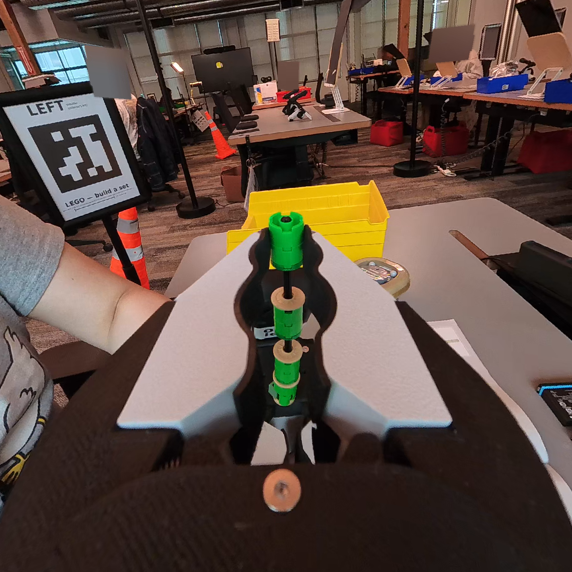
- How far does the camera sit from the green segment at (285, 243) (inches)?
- Roughly 6 inches.
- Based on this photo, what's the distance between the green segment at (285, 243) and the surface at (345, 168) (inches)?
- 153 inches or so.
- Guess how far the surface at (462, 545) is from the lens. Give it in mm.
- Its depth is about 47 millimetres.
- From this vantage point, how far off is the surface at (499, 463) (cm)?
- Around 6 centimetres.
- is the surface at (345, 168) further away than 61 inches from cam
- yep
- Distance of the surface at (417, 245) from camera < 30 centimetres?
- nope
